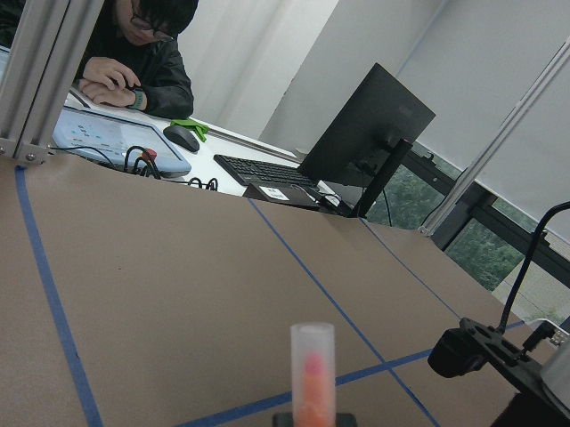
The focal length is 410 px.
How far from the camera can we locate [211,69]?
255.8 cm

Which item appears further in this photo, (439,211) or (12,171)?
(439,211)

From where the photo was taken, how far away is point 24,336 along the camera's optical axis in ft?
1.043

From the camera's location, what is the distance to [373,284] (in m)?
0.791

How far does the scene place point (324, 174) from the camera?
3.679 ft

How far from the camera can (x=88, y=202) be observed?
1.668 ft

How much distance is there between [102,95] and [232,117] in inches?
60.84

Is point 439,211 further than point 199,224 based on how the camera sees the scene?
Yes

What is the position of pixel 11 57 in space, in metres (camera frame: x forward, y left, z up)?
(0.437, 0.291, 0.168)

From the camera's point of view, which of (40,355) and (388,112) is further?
(388,112)

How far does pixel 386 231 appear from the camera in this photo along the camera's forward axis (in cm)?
115.1

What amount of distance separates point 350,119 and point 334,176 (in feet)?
0.615

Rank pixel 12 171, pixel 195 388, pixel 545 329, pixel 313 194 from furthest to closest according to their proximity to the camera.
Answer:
pixel 313 194 → pixel 12 171 → pixel 195 388 → pixel 545 329

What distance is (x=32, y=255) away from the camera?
0.390 meters

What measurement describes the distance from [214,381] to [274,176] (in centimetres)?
98.2

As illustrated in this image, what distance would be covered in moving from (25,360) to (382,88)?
0.939 m

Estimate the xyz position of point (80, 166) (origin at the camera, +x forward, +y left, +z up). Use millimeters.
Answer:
(565, 279, 66)

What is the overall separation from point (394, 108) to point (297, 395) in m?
1.061

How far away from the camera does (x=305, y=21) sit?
2.267 m

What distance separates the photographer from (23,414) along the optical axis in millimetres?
272

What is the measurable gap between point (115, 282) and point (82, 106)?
0.717m

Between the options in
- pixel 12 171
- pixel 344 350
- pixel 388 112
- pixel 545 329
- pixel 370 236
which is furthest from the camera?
pixel 388 112

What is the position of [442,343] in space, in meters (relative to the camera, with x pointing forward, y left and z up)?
(0.311, -0.118, -0.097)
